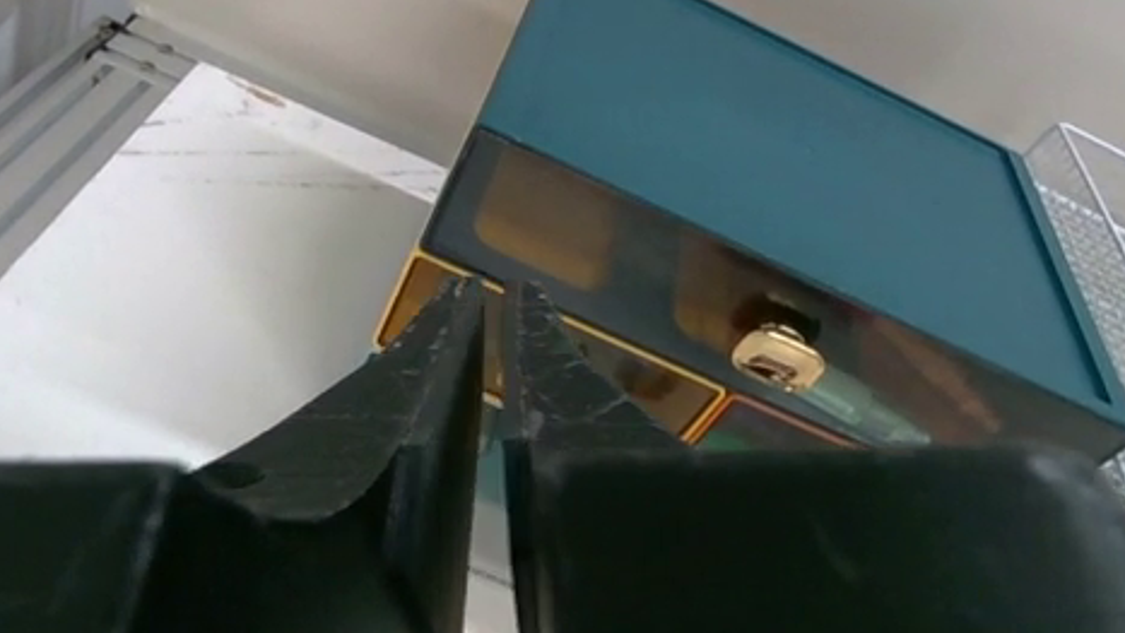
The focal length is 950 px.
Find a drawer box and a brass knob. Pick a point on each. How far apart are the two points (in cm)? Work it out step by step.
Drawer box: pixel (791, 253), depth ≈ 40.5 cm
Brass knob: pixel (774, 355), depth ≈ 40.7 cm
Difference across the image ≈ 4.4 cm
Depth difference = 40.7 − 40.5 = 0.2 cm
Total distance = √(difference across the image² + depth difference²) = √(4.4² + 0.2²) = 4.4 cm
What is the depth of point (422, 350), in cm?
11.0
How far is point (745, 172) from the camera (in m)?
0.442
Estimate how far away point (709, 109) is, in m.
0.475
